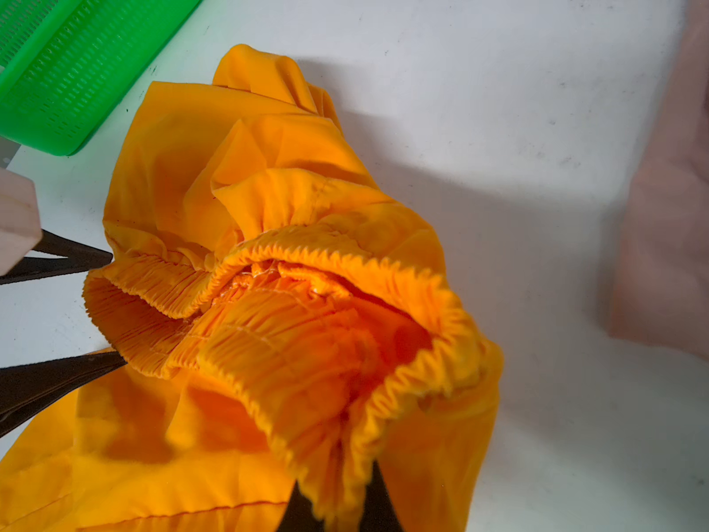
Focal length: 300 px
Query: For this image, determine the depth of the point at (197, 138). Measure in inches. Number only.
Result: 8.9
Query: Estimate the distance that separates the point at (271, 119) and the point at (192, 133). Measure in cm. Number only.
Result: 7.5
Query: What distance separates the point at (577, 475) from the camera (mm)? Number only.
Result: 150
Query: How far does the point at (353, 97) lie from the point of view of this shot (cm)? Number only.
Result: 25.6
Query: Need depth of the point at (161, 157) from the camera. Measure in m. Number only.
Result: 0.226
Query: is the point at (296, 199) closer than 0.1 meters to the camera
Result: no
